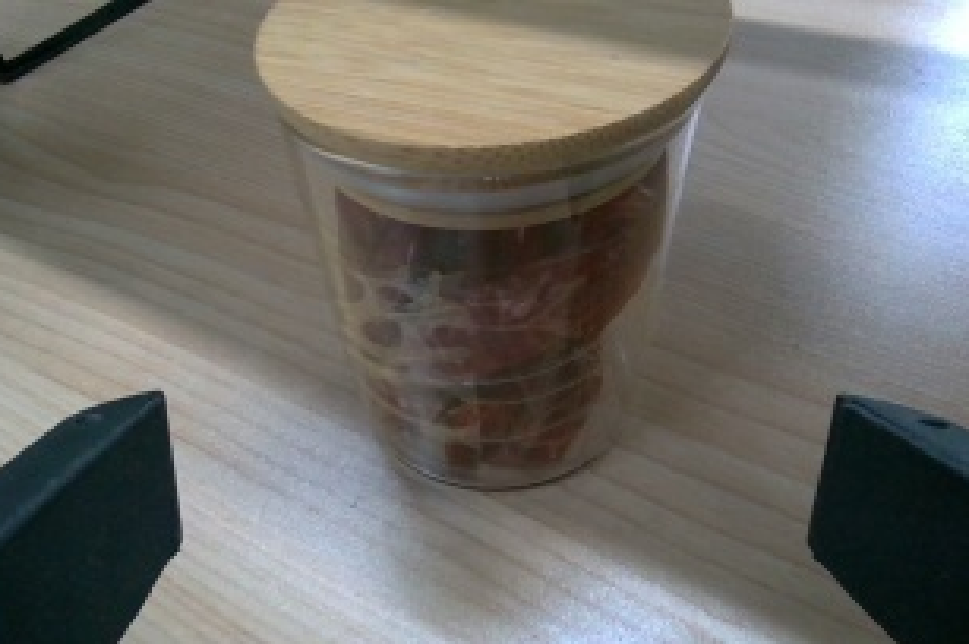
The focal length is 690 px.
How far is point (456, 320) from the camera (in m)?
0.10
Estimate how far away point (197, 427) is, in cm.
15.7
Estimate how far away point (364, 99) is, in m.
0.08
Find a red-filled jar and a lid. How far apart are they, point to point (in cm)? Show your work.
Red-filled jar: pixel (490, 118), depth ≈ 8.0 cm
Lid: pixel (424, 86), depth ≈ 8.5 cm
Gap across the image ≈ 1.0 cm
Depth gap = 8.5 - 8.0 = 0.5 cm
Distance = sqrt(gap across the image^2 + depth gap^2) = sqrt(1.0^2 + 0.5^2) = 1.1 cm
